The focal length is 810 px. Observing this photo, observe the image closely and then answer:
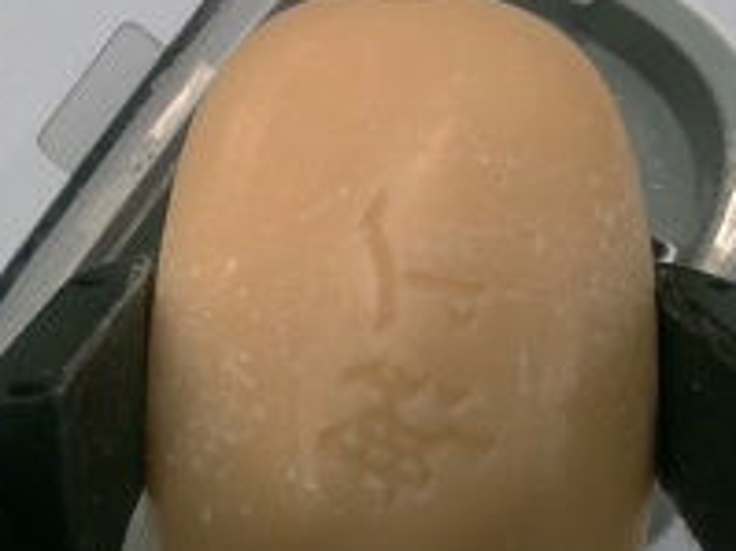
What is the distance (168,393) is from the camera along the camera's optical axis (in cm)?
8.3

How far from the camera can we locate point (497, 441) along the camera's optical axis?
7.6 cm

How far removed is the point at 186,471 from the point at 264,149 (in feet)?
0.11

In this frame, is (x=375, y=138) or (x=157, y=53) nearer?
(x=375, y=138)

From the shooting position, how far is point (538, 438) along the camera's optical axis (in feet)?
0.25

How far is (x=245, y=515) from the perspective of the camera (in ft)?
0.25

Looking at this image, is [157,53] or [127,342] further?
[157,53]

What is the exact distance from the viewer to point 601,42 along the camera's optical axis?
4.93 inches

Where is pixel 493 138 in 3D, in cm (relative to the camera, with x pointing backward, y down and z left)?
(-8.1, -1.3, -1.2)

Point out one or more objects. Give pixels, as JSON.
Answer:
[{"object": "shiny metal soap dish", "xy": [708, 134]}]

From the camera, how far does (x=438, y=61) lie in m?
0.09

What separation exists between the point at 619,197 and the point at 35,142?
0.13 metres

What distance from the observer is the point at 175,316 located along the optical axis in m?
0.08

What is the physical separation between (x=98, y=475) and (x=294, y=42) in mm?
49

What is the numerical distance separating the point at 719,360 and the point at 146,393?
0.06 meters

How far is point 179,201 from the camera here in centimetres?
8.7

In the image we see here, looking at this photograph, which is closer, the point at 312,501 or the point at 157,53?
the point at 312,501

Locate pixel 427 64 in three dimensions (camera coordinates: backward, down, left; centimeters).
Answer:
(-8.5, -2.1, -0.6)
